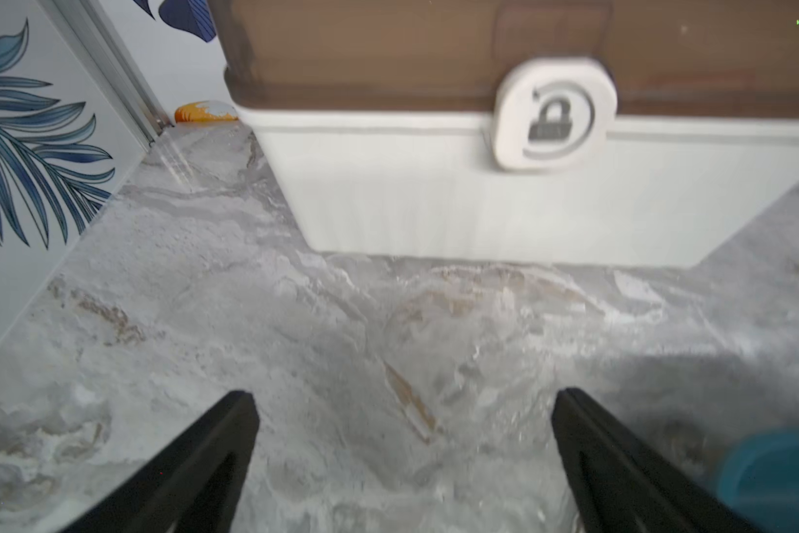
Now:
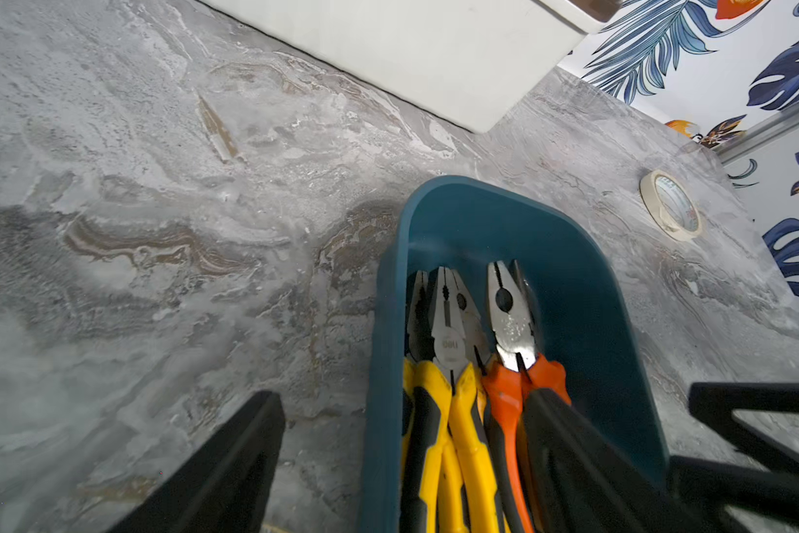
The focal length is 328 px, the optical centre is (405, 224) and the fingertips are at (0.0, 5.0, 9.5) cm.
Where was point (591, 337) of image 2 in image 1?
out of view
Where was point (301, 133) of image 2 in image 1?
[485, 364]
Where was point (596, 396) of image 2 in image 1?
out of view
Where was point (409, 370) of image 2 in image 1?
out of view
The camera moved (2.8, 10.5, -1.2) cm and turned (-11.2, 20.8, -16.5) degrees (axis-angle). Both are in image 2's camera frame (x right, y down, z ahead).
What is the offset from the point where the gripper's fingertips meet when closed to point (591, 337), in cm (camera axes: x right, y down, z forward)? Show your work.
Same point in image 1: out of view, so can't triangulate
Depth ~ 21.8 cm
Right of the camera ~ 12.4 cm
Down from the camera ~ 7.0 cm
Offset = (right, down, depth) - fingertips = (12.4, 7.0, 21.8) - (0.0, 5.0, 9.5) = (12.4, 2.0, 12.3) cm
Between the fingers? no
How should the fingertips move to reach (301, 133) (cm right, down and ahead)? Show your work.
Same point in image 1: (485, 364)
Lens distortion: small, but non-square pixels can throw off triangulation
Depth ~ 24.1 cm
Right of the camera ~ -7.6 cm
Down from the camera ~ -6.2 cm
Offset = (right, down, depth) - fingertips = (-7.6, -6.2, 24.1) - (0.0, 5.0, 9.5) = (-7.6, -11.2, 14.6) cm
Between the fingers? no
